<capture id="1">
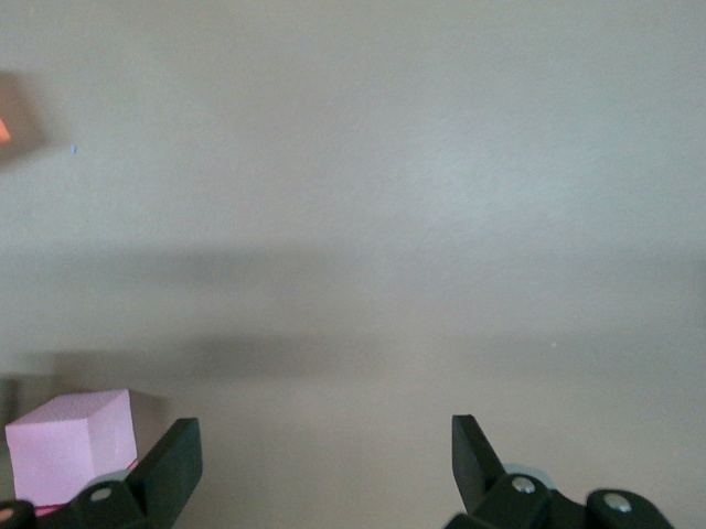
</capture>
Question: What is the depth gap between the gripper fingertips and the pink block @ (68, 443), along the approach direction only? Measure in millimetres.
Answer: 135

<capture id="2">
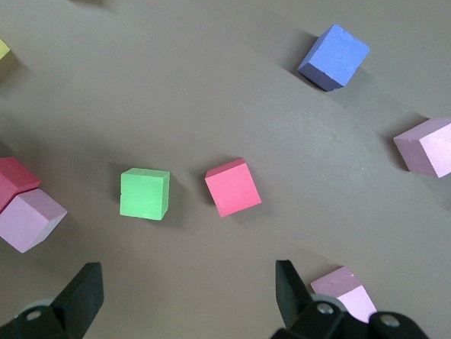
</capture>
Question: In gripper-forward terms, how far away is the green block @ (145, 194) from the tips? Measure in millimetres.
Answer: 239

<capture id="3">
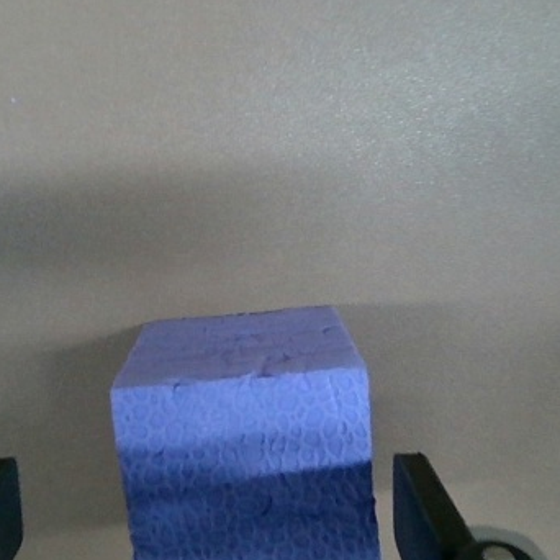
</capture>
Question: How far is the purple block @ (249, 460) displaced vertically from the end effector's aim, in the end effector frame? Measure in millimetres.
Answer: 10 up

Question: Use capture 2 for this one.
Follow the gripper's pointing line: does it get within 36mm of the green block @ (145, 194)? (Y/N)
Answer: N.

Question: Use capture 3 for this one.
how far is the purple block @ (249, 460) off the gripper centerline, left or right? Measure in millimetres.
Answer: 11 to the right

